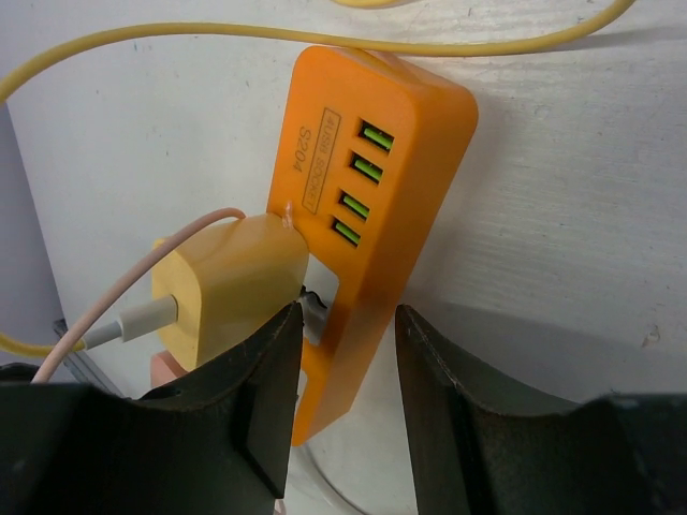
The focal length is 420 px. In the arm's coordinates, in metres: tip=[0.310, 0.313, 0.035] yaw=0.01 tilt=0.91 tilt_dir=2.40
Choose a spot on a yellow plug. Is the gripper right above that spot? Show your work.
Yellow plug: at (237, 273)
Where the gripper would land: (348, 314)
Error right in the image ≈ -0.012 m
Error up in the image ≈ 0.021 m
Image right, in the arm's axes = (cos(yaw), sin(yaw)) = (cos(0.01), sin(0.01)) = (1.000, 0.010)
Image up, in the arm's axes = (-sin(yaw), cos(yaw)) = (-0.010, 1.000)
Move = error right × image right + error up × image up = -0.012 × (1.000, 0.010) + 0.021 × (-0.010, 1.000) = (-0.012, 0.021) m
Goal = tip + move = (0.310, 0.313) + (-0.012, 0.021) = (0.298, 0.334) m
Distance to move = √((-0.012)² + 0.021²) = 0.024 m
Lined up (within 0.02 m)? 0.024 ≥ 0.02, so no
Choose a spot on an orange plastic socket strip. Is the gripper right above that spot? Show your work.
Orange plastic socket strip: at (378, 131)
Where the gripper would land: (348, 314)
Error right in the image ≈ 0.017 m
Error up in the image ≈ 0.062 m
Image right, in the arm's axes = (cos(yaw), sin(yaw)) = (cos(0.01), sin(0.01)) = (1.000, 0.010)
Image up, in the arm's axes = (-sin(yaw), cos(yaw)) = (-0.010, 1.000)
Move = error right × image right + error up × image up = 0.017 × (1.000, 0.010) + 0.062 × (-0.010, 1.000) = (0.016, 0.062) m
Goal = tip + move = (0.310, 0.313) + (0.016, 0.062) = (0.326, 0.375) m
Distance to move = √(0.016² + 0.062²) = 0.064 m
Lined up (within 0.02 m)? 0.064 ≥ 0.02, so no
